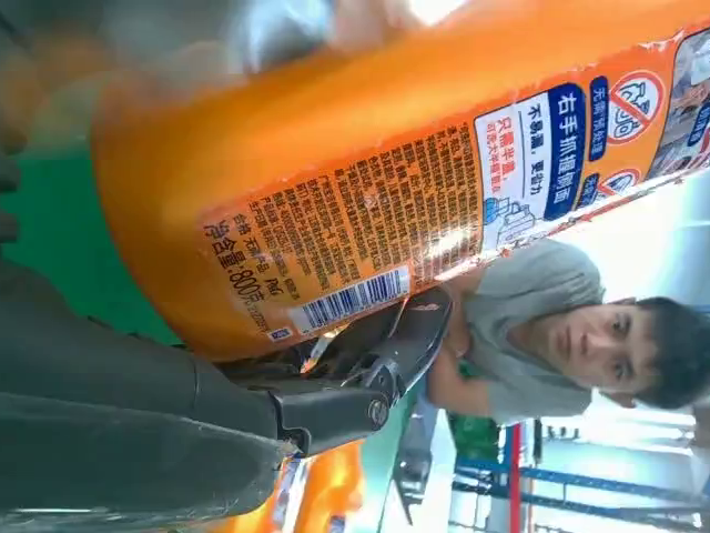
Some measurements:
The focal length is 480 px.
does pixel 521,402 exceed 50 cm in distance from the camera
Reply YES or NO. YES
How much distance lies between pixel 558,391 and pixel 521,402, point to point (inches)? 2.9
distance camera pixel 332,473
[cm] 45.8
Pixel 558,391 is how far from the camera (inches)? 36.9
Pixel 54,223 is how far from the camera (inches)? 9.9
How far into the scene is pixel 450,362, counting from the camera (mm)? 1004
